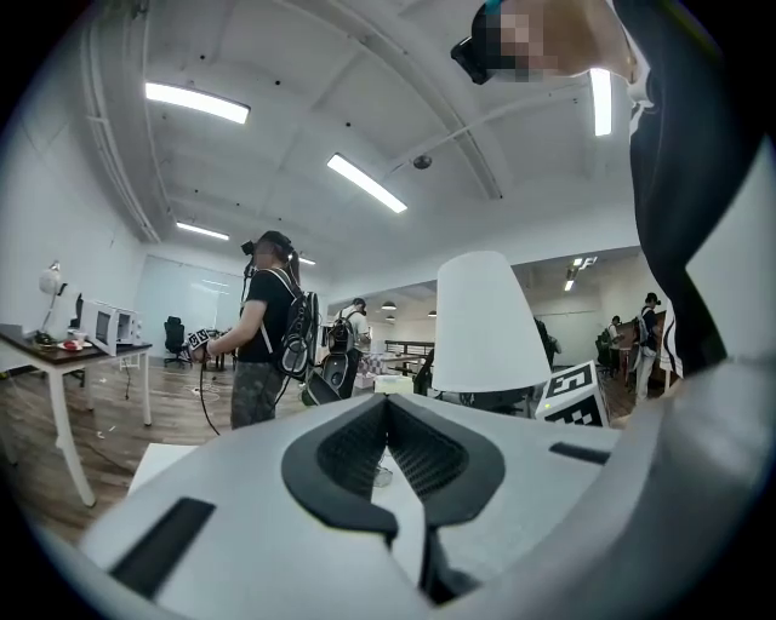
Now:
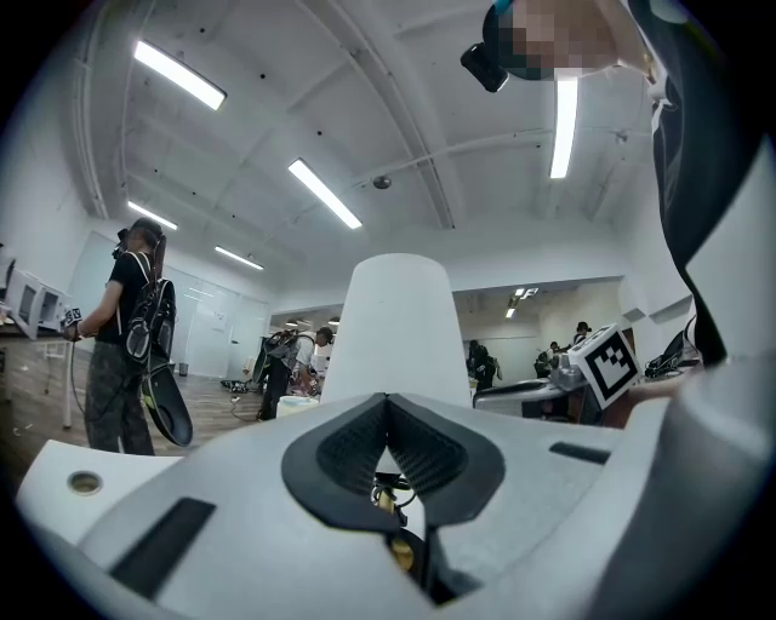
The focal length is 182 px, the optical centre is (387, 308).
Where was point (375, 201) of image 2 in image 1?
[417, 182]
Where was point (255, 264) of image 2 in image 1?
[307, 260]
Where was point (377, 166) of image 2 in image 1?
[414, 146]
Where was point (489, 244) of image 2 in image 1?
[541, 211]
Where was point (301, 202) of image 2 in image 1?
[342, 195]
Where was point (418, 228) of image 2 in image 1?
[464, 203]
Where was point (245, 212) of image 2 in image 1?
[291, 213]
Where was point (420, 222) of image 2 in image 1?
[465, 196]
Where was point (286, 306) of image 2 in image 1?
[341, 296]
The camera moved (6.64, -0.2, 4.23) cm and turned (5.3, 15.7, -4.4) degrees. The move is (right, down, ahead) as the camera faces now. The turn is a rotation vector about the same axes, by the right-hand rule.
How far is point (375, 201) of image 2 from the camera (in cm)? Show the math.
Same point in image 1: (417, 182)
Lens distortion: too large to triangulate
Depth: about 273.6 cm
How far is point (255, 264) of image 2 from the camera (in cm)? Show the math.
Same point in image 1: (307, 260)
Lens distortion: too large to triangulate
Depth: about 352.4 cm
